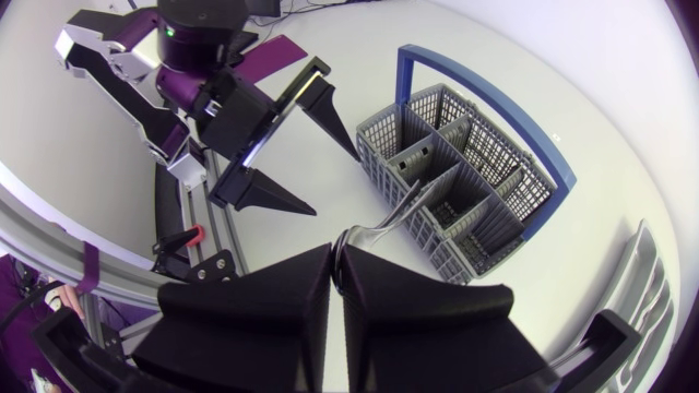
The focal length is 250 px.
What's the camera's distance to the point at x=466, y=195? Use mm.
Roughly 271 mm from the viewpoint.

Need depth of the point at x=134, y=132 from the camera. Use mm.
Approximately 1492 mm.

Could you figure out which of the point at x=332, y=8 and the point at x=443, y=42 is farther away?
I'd go with the point at x=332, y=8.

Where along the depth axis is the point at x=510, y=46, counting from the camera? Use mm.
Estimated at 517 mm.

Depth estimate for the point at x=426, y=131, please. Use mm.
About 287 mm from the camera.

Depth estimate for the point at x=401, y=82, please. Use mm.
Its depth is about 265 mm.

